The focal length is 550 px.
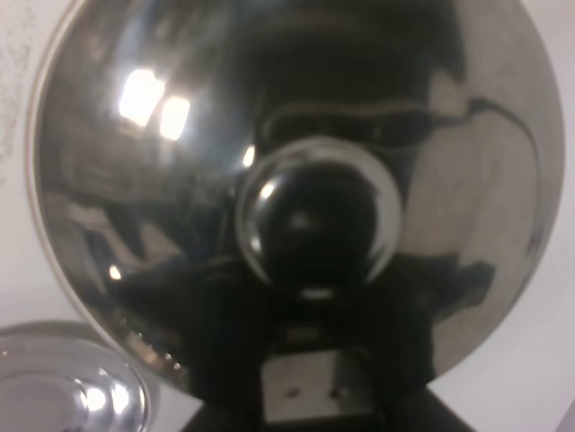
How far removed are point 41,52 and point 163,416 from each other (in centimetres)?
16.4

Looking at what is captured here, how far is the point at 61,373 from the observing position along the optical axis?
22.0 cm

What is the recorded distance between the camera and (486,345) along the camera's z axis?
33.1 cm

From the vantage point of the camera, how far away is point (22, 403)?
219 mm

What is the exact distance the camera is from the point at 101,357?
223mm

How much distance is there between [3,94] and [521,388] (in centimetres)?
35.1

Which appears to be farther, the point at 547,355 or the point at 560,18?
the point at 547,355

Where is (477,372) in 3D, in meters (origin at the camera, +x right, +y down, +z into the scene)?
(0.116, 0.095, 0.339)

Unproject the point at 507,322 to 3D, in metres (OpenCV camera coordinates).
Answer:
(0.130, 0.063, 0.330)

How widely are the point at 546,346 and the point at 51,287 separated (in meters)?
0.306

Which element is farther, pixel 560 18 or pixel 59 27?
pixel 560 18

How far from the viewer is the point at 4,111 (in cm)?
17.2

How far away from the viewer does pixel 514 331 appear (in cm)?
33.7

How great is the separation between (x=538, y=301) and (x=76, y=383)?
0.262 meters

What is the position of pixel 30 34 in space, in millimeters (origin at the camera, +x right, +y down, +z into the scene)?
(-77, -55, 165)

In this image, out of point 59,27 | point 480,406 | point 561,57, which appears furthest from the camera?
point 480,406

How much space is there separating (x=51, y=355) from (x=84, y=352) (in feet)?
0.039

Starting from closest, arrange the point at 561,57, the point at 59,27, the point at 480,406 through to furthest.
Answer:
the point at 59,27
the point at 561,57
the point at 480,406

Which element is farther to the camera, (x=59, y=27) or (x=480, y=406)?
(x=480, y=406)

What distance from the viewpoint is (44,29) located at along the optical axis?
6.54 inches

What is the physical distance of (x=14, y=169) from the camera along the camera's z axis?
0.593ft

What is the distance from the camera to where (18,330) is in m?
0.205
